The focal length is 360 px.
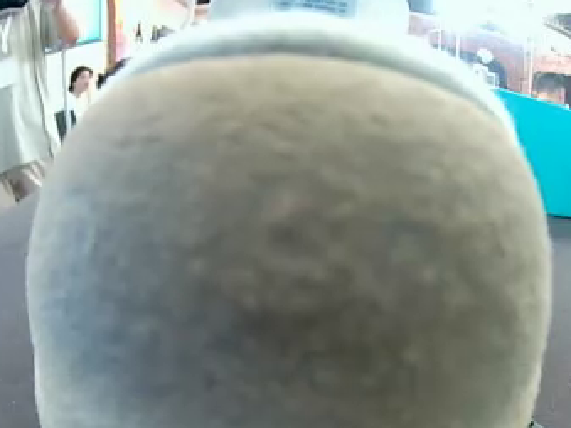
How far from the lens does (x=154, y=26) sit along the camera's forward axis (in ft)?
14.014

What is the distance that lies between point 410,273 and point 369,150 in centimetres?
1.4

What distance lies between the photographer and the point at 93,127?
1.73 inches

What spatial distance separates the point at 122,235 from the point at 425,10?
249.74 inches

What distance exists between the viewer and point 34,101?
2.939 ft

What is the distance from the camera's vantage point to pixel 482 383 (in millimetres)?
37

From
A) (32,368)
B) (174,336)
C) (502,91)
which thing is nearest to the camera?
(174,336)

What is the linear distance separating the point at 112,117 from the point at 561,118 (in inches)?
17.68

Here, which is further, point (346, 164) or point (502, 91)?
point (502, 91)

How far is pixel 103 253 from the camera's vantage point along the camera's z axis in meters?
0.038

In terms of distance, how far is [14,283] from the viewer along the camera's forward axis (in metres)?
0.219

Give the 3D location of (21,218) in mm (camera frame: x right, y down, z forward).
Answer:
(-343, -11, 369)

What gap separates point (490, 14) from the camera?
4.512 m

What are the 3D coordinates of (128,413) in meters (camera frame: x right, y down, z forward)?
(-0.020, 0.024, 0.036)

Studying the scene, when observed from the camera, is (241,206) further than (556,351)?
No

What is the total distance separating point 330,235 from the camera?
3.6 cm

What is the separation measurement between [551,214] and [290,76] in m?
0.458

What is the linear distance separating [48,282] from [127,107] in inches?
1.04

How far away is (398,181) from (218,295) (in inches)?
0.91

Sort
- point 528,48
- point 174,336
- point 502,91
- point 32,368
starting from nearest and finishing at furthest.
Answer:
point 174,336 → point 32,368 → point 502,91 → point 528,48

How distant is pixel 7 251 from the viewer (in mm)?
277

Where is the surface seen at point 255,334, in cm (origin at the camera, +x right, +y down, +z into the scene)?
(-0.3, 1.2, 3.5)
